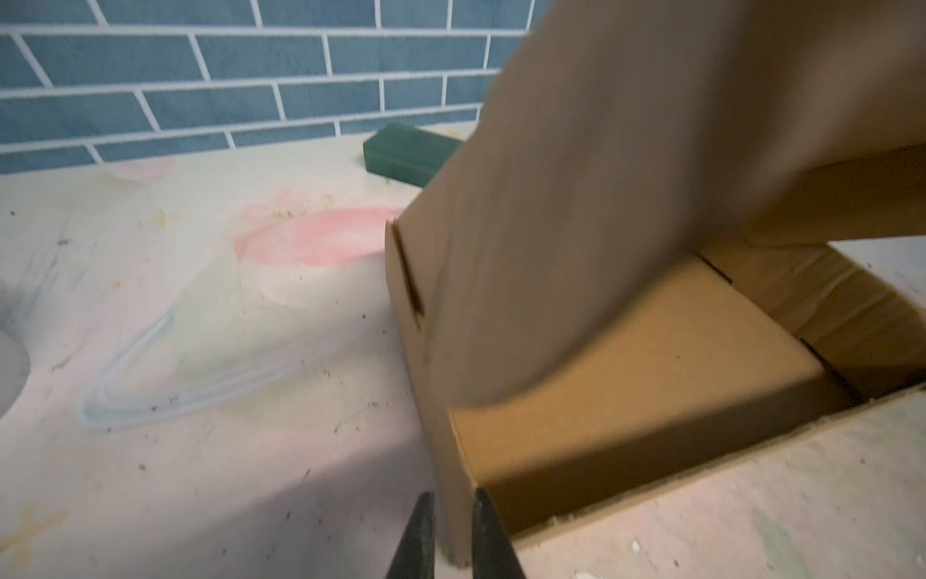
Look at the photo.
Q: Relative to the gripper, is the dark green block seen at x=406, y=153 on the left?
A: yes
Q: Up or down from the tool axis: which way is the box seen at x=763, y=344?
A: Go down.
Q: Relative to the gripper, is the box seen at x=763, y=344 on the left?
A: no
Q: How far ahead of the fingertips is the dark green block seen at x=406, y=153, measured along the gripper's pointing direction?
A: Around 302 mm forward.
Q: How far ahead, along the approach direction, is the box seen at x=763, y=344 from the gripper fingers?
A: 126 mm more.
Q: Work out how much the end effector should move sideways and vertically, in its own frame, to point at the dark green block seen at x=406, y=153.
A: You'd move 40 mm left and 78 mm up.
